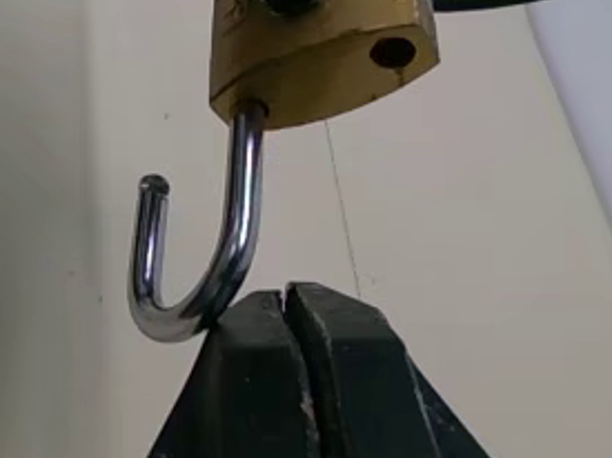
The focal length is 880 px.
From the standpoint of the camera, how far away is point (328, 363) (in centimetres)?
7.3

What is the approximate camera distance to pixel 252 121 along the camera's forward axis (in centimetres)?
11.3

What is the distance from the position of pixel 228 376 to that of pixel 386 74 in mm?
53

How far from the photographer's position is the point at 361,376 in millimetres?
72

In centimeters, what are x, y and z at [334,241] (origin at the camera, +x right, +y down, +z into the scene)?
(1.2, 0.5, 38.4)

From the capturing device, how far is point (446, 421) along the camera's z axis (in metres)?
0.075

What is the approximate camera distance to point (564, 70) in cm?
77.6

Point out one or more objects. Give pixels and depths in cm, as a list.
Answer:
- brass padlock (321, 14): 10.7 cm

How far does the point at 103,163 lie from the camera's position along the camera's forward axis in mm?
304

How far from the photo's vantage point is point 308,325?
0.264ft

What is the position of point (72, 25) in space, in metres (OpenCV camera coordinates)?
(-0.089, -0.078, 0.327)

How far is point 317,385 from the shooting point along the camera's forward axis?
0.241ft
